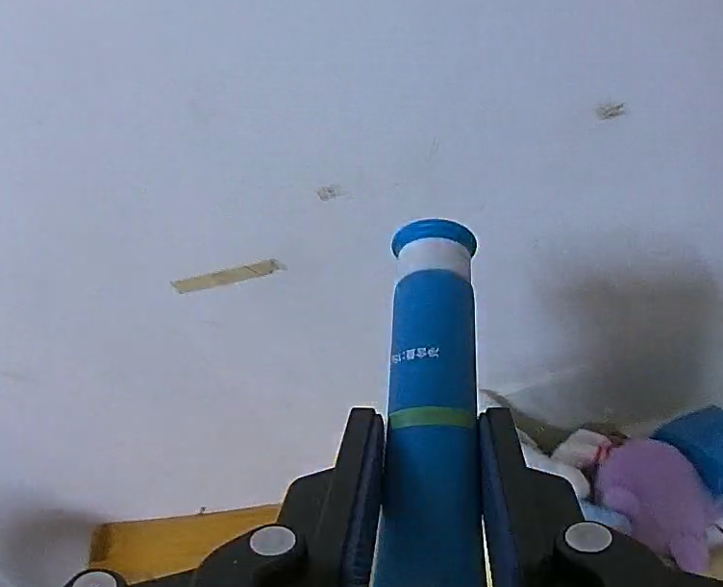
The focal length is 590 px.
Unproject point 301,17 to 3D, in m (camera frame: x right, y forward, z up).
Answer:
(-0.029, 0.242, 0.122)

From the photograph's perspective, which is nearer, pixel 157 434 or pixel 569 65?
pixel 569 65

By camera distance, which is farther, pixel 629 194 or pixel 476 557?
pixel 629 194

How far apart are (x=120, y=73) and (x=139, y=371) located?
0.198 metres

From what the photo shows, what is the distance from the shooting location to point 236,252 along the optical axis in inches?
12.49

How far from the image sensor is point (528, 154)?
284 millimetres

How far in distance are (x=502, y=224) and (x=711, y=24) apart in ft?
0.515

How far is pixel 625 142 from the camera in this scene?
27.9cm

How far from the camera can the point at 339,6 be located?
0.239 metres

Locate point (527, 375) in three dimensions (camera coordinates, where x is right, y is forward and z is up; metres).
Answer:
(0.111, 0.384, -0.055)

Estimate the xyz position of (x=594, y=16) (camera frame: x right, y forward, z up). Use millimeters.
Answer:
(106, 239, 130)

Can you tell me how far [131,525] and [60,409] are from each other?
16.2 cm

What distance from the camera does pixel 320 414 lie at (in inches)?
15.84

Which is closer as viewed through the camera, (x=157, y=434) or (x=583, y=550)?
(x=583, y=550)

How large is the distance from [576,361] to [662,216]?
0.118m

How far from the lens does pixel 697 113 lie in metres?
0.267

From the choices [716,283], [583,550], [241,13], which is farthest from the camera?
[716,283]

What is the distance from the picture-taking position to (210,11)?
0.238 meters

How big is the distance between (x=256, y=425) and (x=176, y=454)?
7.8 centimetres

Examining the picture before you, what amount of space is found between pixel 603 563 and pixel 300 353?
30.3 cm

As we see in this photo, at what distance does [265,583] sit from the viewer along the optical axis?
0.238 ft

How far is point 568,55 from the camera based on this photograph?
0.251 meters

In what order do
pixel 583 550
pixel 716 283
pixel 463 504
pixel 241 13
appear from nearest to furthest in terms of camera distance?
pixel 583 550, pixel 463 504, pixel 241 13, pixel 716 283
